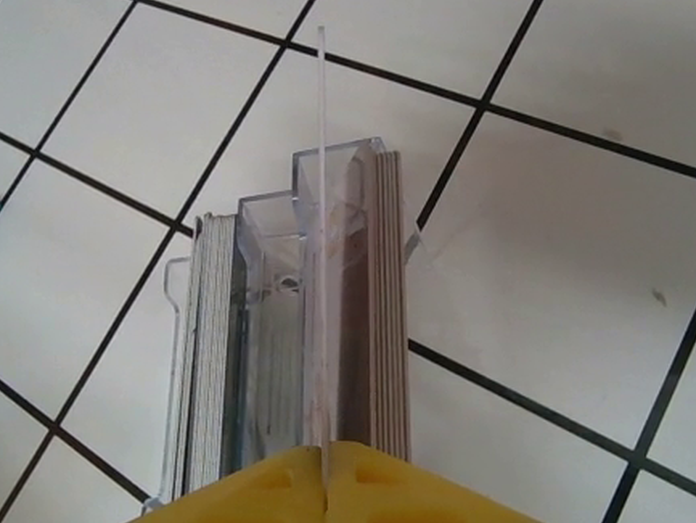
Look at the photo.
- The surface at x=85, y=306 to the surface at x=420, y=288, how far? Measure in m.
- 0.149 meters
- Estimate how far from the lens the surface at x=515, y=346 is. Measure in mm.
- 226 millimeters
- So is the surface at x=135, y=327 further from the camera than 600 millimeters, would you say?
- No
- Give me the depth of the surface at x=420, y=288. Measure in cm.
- 24.2 centimeters
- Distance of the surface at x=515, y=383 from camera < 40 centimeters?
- Yes
